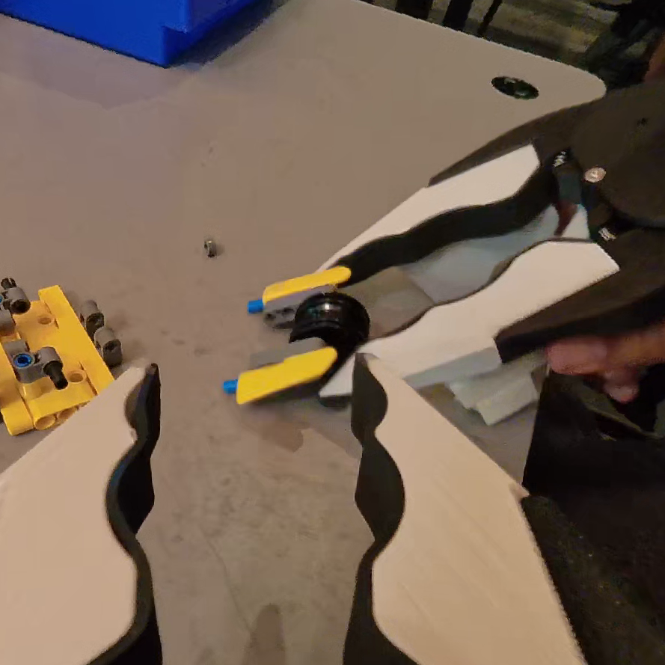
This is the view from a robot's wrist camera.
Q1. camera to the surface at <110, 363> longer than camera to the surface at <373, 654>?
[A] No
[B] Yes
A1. [B]

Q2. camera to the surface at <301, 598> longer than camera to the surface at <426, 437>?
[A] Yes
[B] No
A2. [A]

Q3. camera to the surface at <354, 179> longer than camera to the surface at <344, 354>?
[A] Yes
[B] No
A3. [A]

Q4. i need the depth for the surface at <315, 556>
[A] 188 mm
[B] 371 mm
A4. [A]

